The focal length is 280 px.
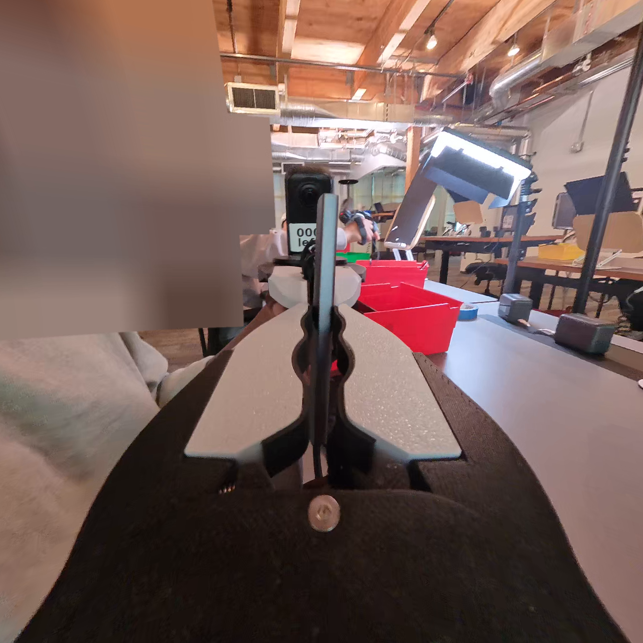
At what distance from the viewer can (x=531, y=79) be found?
396.0 centimetres

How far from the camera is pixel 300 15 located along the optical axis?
3400 mm

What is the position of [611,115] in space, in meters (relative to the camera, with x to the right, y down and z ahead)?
(3.986, -2.815, 3.782)

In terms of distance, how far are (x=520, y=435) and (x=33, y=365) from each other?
0.457m

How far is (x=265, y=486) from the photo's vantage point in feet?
0.186

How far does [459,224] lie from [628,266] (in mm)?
1753

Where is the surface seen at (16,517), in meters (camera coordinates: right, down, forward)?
(-0.159, 0.103, 0.143)

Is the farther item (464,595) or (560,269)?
(560,269)

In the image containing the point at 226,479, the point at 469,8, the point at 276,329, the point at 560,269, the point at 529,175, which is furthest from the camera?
the point at 469,8

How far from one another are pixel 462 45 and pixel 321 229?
18.593 ft

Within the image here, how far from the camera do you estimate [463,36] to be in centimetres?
382.7

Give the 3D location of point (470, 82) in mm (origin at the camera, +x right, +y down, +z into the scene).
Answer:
(2069, -3329, 3858)

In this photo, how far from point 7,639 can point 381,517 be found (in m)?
0.197

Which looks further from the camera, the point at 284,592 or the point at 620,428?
the point at 620,428

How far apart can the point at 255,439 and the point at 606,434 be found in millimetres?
439

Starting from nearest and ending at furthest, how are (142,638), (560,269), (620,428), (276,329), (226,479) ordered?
1. (142,638)
2. (226,479)
3. (276,329)
4. (620,428)
5. (560,269)

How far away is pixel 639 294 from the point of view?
138.0 centimetres

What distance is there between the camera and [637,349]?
0.521 metres

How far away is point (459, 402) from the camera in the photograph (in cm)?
7.7

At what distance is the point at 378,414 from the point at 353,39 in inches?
214.98

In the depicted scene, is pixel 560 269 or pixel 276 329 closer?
pixel 276 329

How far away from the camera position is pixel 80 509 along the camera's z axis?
0.183 m

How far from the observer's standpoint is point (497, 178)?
0.769 metres
